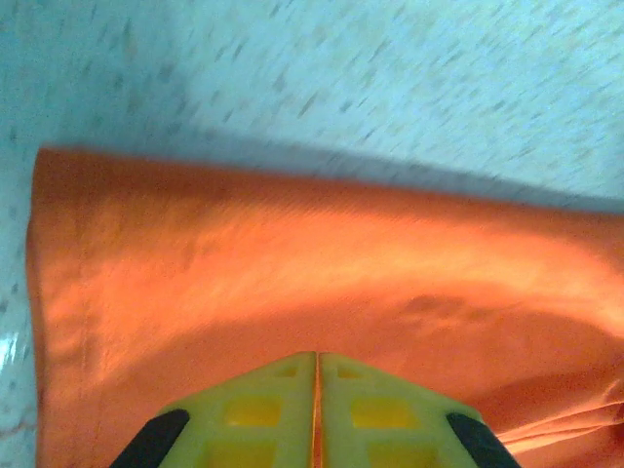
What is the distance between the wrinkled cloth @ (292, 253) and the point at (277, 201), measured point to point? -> Approximately 2.2 centimeters.
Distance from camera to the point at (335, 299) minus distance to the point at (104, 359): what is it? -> 2.8 centimeters.
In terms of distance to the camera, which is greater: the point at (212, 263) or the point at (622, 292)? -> The point at (622, 292) is further.
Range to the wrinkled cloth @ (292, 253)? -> Depth: 13.7 centimeters.
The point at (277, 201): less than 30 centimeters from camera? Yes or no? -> yes
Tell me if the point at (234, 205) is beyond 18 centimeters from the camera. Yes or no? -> no
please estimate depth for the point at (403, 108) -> 14.6 centimeters from the camera.
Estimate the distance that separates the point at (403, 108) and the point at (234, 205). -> Straight line: 7.6 centimeters.
